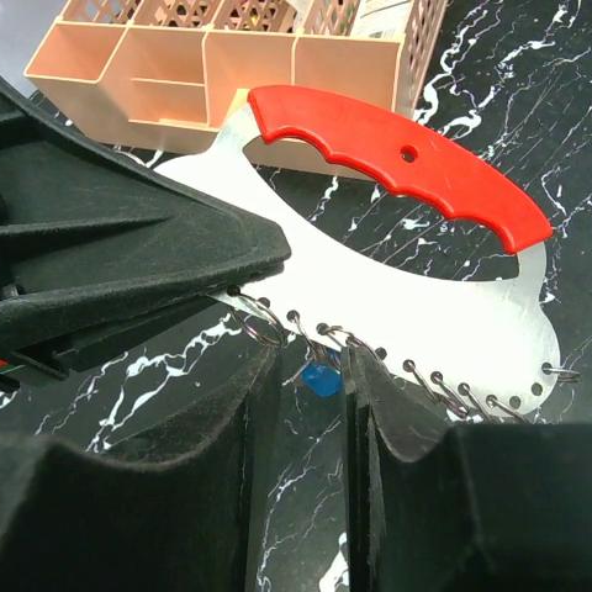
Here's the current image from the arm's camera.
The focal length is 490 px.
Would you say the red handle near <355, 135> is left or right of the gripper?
Right.
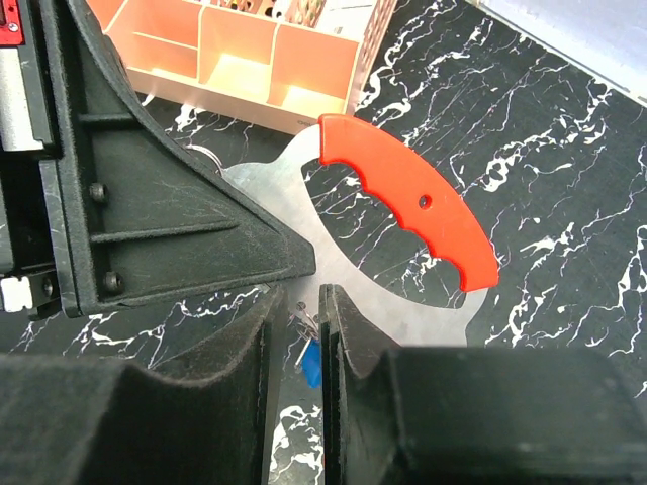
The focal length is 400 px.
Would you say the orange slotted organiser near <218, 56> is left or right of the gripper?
Left.
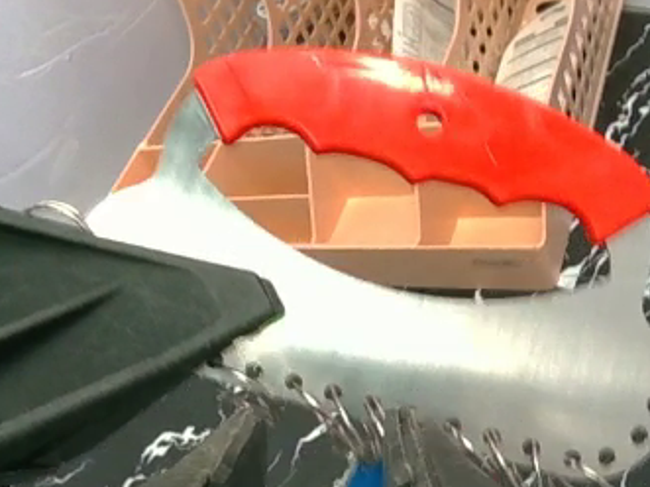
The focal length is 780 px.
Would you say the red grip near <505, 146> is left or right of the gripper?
Right.
